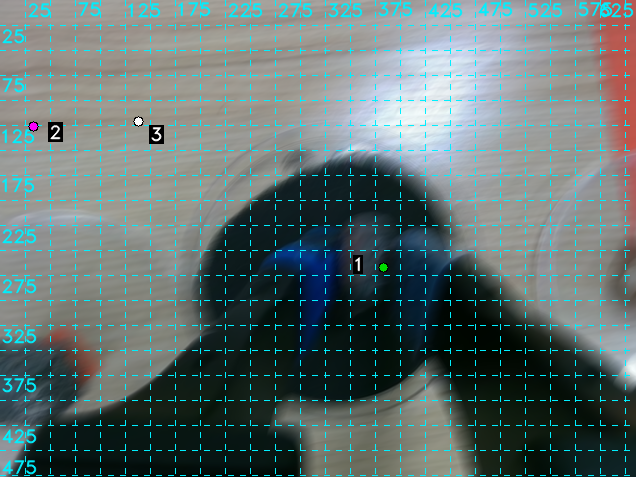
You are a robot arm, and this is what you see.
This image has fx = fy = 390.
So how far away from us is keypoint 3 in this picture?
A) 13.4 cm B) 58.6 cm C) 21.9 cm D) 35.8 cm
A) 13.4 cm
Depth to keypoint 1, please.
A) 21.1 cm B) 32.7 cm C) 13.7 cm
C) 13.7 cm
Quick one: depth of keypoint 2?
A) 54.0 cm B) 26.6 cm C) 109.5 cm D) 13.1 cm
D) 13.1 cm
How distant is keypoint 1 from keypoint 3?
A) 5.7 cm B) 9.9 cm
B) 9.9 cm
